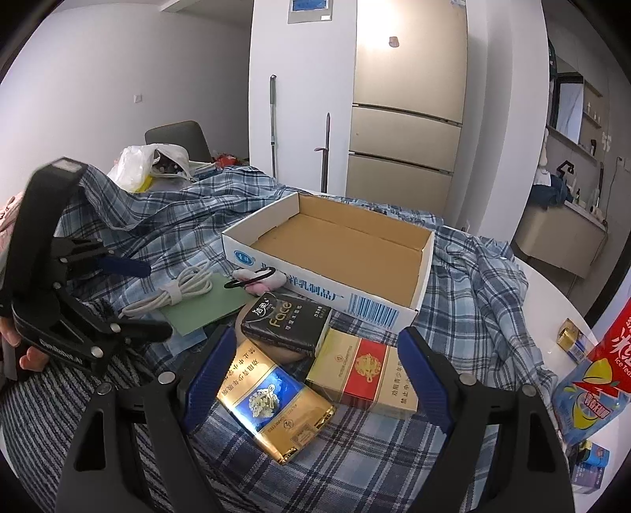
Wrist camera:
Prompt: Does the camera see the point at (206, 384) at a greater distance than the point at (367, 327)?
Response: No

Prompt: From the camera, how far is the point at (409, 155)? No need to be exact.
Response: 100 centimeters

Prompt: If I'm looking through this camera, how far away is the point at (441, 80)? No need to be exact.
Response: 73 centimeters

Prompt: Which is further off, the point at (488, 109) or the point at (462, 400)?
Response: The point at (488, 109)

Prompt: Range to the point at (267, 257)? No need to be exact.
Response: 26 centimeters

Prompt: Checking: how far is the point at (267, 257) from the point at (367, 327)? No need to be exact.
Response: 13 centimeters

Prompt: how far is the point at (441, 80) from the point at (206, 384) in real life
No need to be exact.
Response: 123 centimeters

